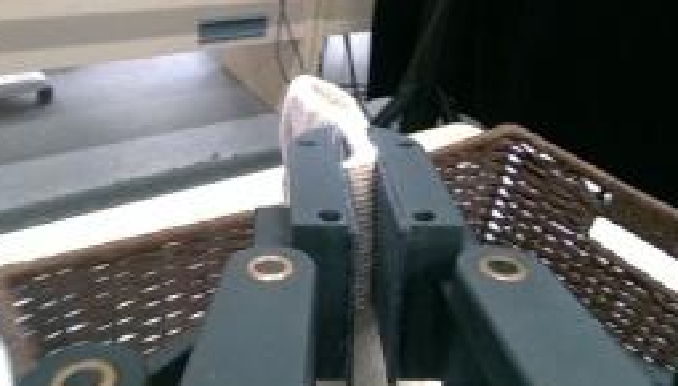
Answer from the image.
camera distance difference pixel (253,25) vs pixel (195,280)	1.27 meters
Distance (pixel (155,78), pixel (195,280))	1.91 meters
which farther pixel (46,145) vs pixel (493,134)	Pixel (46,145)
larger camera distance pixel (224,35) or pixel (155,78)	Pixel (155,78)
